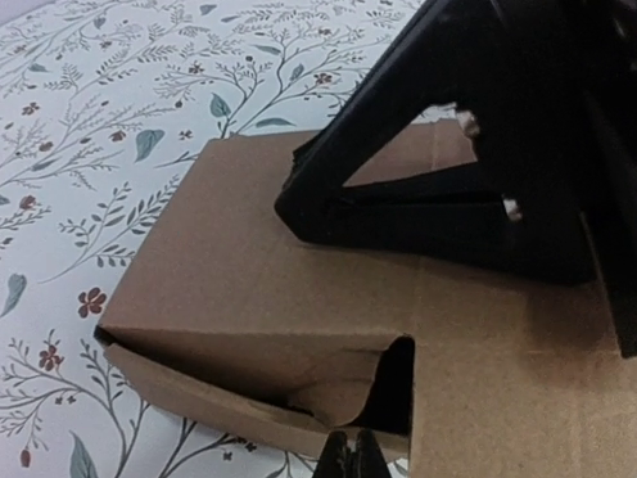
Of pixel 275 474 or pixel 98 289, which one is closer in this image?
pixel 275 474

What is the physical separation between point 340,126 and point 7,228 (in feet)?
0.778

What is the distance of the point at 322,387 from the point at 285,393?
0.047 feet

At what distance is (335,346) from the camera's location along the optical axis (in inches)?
4.04

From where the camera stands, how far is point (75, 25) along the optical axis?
1.264 feet

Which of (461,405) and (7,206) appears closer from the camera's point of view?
(461,405)

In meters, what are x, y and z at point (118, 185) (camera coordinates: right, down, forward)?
(-0.123, -0.032, 0.250)

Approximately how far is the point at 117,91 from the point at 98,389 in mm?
235

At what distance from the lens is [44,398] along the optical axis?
6.59 inches

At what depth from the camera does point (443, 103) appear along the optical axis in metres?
0.070

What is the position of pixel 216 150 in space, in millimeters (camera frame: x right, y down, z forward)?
(-44, -37, 182)

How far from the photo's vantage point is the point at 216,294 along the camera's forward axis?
0.397 feet

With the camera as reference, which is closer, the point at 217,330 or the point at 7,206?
the point at 217,330

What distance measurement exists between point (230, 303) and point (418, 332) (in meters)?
0.051

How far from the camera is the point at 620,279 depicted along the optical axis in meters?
0.060

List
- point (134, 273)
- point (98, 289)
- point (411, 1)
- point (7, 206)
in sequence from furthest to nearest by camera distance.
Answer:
point (411, 1)
point (7, 206)
point (98, 289)
point (134, 273)

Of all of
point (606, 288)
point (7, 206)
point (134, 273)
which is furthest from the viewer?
point (7, 206)

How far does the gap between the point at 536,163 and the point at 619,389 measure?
4.7cm

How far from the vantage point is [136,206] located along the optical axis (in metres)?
0.242

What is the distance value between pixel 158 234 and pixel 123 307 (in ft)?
0.105

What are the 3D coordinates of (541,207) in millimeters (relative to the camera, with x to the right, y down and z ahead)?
(41, -6, 74)

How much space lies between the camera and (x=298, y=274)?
0.118 meters

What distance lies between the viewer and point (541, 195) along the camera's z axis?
0.238 feet
